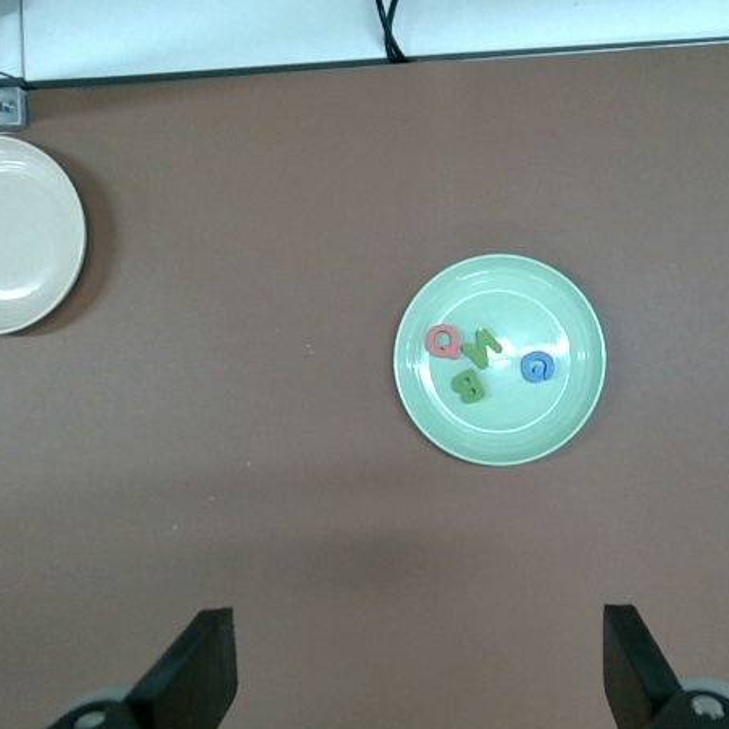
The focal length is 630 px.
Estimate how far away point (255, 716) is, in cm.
62.0
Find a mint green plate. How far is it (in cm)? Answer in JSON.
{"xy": [529, 404], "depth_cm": 60.0}
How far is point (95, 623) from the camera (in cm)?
63.0
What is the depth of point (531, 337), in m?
0.601
